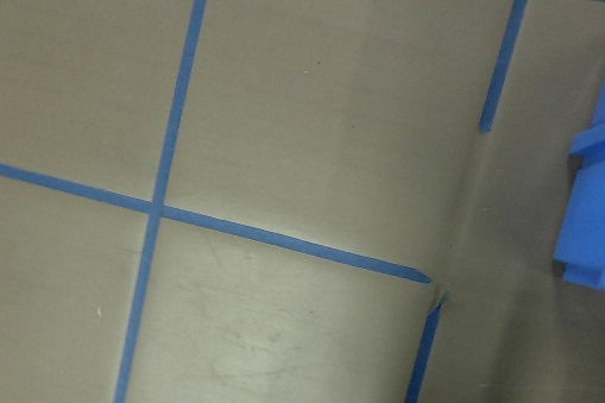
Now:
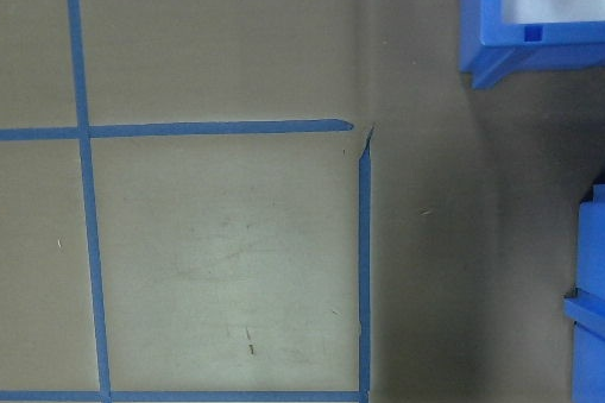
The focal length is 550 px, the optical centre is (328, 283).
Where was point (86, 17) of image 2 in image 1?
[191, 100]
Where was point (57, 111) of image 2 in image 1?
[135, 181]
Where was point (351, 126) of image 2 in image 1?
[428, 280]
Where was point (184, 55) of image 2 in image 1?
[280, 164]
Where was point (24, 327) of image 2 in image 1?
[40, 385]
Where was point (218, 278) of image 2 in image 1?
[251, 391]
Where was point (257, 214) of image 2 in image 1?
[309, 339]
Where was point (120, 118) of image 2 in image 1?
[197, 207]
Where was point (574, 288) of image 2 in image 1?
out of view
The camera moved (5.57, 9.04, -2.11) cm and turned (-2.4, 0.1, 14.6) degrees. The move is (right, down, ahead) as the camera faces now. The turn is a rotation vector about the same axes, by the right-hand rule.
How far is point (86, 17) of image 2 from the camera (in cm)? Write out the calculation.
Match in image 1: (191, 100)
Lens distortion: small
Without the rotation = (191, 100) rotated by (2.4, -0.1, -14.6) degrees = (143, 116)
Parallax in y = 116 − 17 = 99 px
Pixels from centre = 116 − 283 = -167 px
Depth = (focal length × move down − pixels from centre × move ahead) / parallax = (550 × 9.04 − (-167) × (-2.11)) / 99 = (4972 − 352.37) / 99 = 4619.63 / 99 = 46.7 cm
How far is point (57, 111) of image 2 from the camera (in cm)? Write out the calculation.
Match in image 1: (135, 181)
Lens distortion: small
Without the rotation = (135, 181) rotated by (2.4, -0.1, -14.6) degrees = (110, 210)
Parallax in y = 210 − 111 = 99 px
Pixels from centre = 210 − 283 = -73 px
Depth = (focal length × move down − pixels from centre × move ahead) / parallax = (550 × 9.04 − (-73) × (-2.11)) / 99 = (4972 − 154.03) / 99 = 4817.97 / 99 = 48.7 cm
